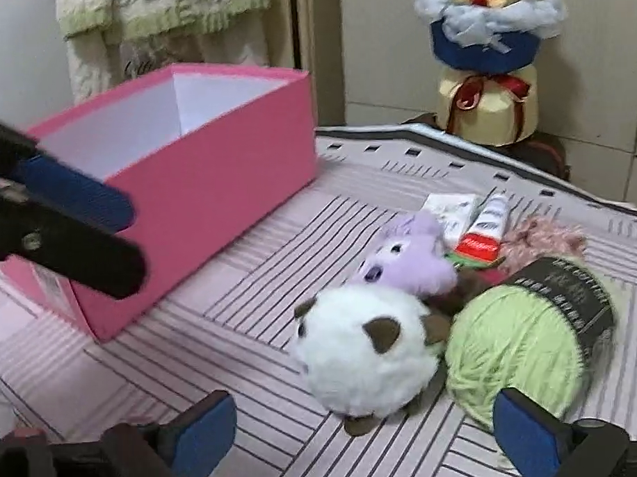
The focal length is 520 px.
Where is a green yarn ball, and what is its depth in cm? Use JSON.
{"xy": [511, 338], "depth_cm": 25.4}
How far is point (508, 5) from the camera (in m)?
0.734
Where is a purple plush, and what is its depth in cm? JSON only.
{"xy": [407, 260], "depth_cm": 32.9}
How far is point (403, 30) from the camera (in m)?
1.090
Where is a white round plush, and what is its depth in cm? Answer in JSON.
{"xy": [357, 382], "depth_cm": 26.3}
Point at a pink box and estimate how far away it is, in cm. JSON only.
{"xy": [206, 146], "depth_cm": 37.7}
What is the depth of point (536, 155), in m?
0.936
